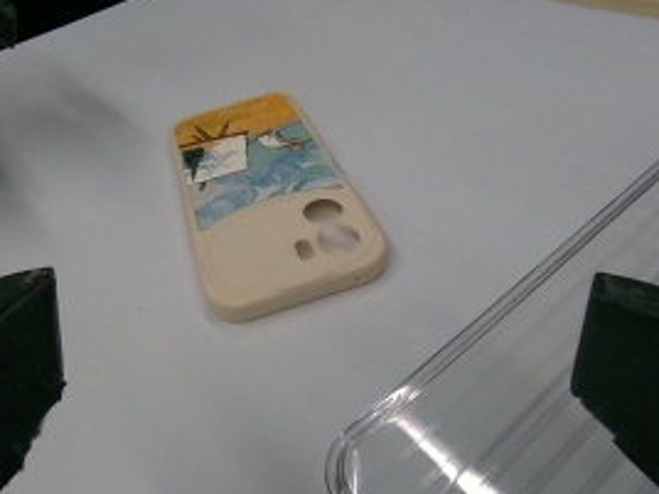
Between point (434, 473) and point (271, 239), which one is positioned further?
point (271, 239)

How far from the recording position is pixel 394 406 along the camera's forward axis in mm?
184

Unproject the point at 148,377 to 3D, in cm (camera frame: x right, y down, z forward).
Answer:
(-7.1, 5.1, 20.4)

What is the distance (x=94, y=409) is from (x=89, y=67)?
0.332 m

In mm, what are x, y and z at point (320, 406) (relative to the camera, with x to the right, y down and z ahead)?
(-3, 56, 188)

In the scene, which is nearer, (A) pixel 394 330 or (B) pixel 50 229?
(A) pixel 394 330

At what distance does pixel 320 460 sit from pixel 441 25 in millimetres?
317

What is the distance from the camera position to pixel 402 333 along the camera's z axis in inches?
8.17

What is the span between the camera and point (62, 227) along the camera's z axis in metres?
0.277

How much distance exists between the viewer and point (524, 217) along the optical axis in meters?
0.243

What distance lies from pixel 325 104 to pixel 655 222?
0.183 metres

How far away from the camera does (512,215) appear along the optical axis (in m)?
0.246

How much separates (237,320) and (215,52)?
0.883 feet

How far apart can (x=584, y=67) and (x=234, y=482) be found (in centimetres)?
29.3

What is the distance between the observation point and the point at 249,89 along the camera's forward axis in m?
0.357

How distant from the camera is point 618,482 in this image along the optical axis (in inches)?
6.43

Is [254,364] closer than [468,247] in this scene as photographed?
Yes

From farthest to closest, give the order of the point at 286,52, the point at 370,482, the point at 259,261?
the point at 286,52 → the point at 259,261 → the point at 370,482

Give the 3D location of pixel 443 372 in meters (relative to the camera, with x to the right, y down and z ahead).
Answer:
(0.039, 0.044, 0.194)

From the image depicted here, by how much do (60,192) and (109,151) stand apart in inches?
1.70

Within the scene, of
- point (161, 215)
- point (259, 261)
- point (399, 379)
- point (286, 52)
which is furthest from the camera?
point (286, 52)

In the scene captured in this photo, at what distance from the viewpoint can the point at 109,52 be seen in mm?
441

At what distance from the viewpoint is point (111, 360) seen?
211 millimetres
